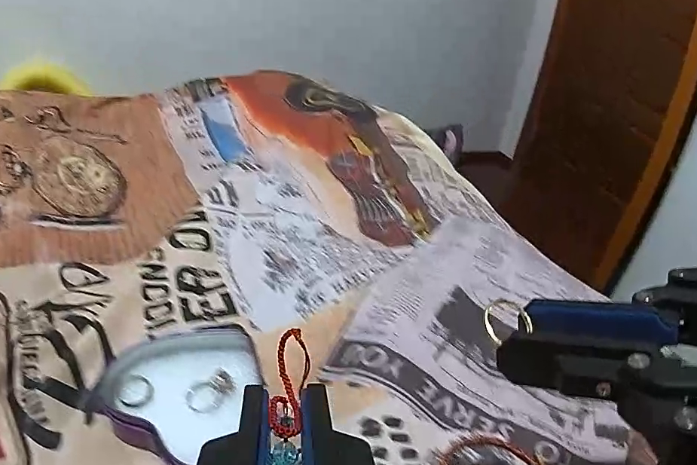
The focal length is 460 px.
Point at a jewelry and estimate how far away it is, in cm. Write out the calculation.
Position in the image: (221, 383)
Opposite edges: (188, 407), (232, 378)
Size in the image = √((232 - 188)² + (407 - 378)²) = 53 px
Actual size ≈ 3.1 cm
Depth = focal length × actual size / size in the image = 460 × 3.1 / 53 = 26.9 cm
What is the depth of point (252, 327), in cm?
33.6
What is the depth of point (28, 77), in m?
1.069
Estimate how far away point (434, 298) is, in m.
0.336
